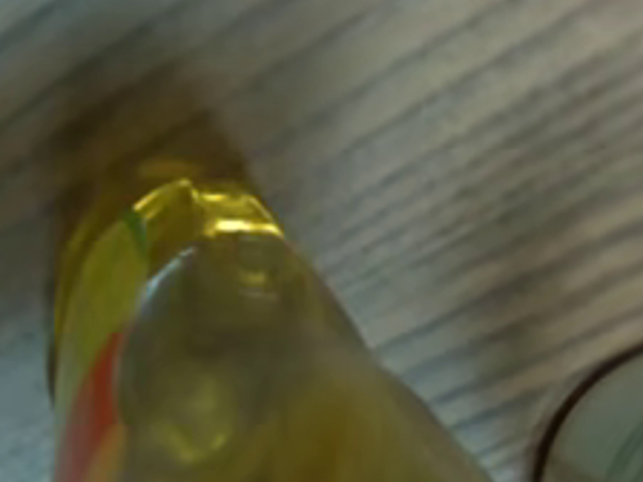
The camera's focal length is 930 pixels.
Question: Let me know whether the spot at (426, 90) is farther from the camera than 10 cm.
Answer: Yes

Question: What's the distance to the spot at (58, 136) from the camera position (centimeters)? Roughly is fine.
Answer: ~17 cm

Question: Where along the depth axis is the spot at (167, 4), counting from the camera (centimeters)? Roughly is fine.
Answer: ~17 cm

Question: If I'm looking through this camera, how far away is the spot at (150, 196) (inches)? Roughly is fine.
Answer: ~7 in

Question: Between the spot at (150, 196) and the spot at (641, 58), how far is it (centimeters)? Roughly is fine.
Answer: ~10 cm

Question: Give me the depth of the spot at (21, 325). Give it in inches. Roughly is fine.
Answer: ~7 in

